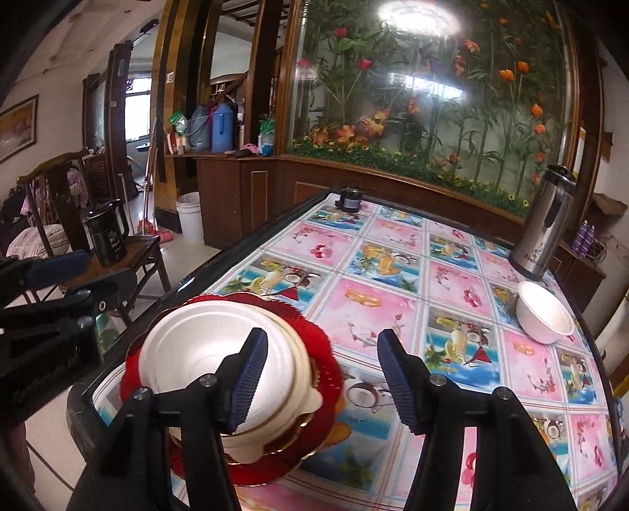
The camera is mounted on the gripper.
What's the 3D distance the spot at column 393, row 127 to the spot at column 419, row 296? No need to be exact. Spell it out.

one hundred eighteen centimetres

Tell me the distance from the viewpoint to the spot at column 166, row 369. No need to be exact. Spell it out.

seventeen centimetres

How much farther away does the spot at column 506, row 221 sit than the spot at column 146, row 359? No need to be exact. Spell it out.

ninety-three centimetres

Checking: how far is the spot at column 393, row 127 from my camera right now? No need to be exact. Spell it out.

one hundred fifteen centimetres

